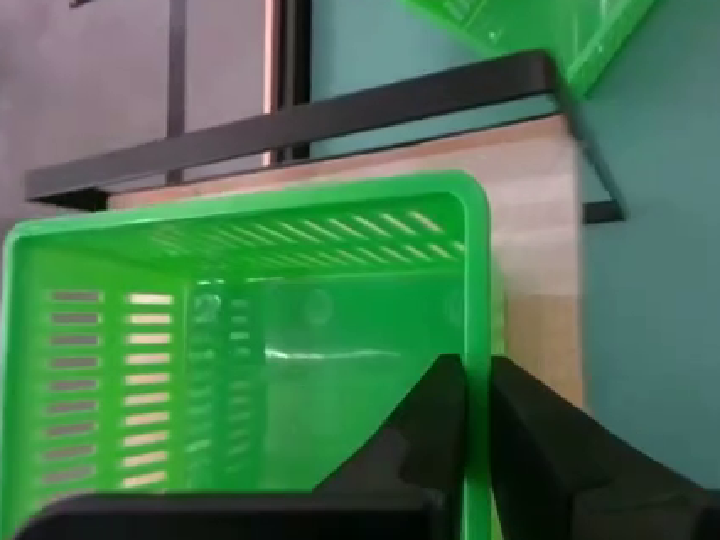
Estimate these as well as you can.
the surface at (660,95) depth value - 257 mm.
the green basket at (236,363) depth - 191 mm.
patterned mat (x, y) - Patterned mat not visible.
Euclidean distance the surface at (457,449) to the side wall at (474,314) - 32 mm.
